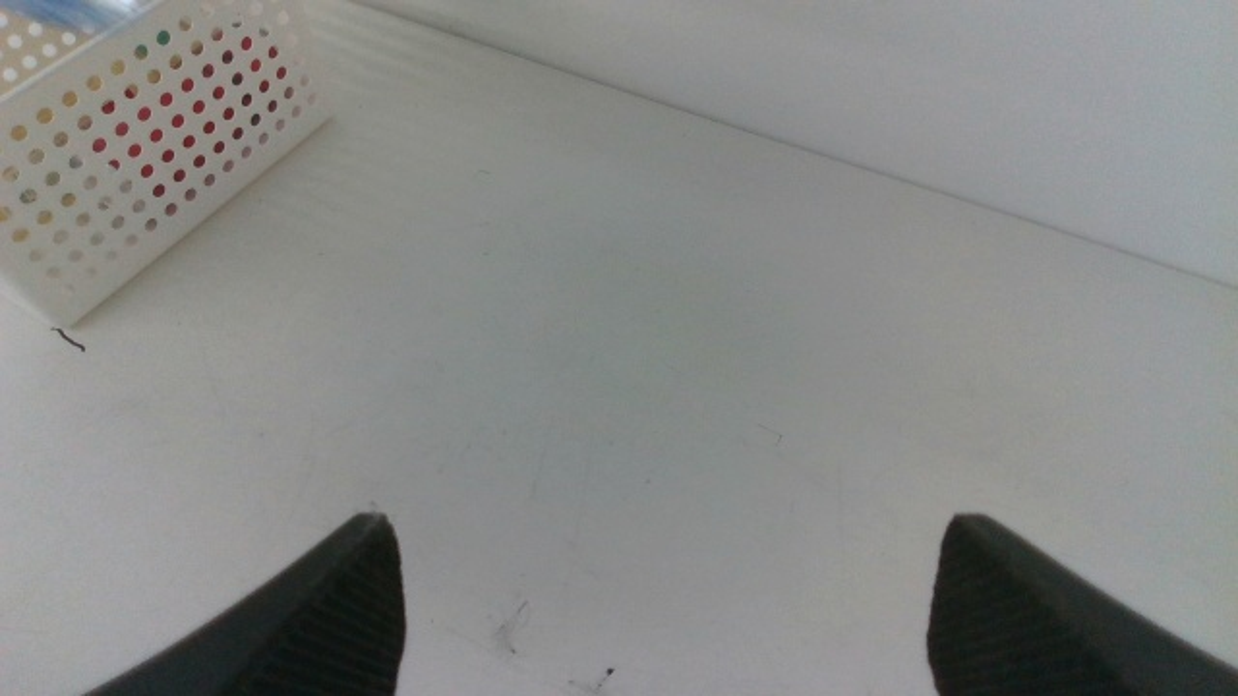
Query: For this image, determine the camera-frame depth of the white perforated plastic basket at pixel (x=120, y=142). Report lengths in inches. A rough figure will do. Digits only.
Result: 19
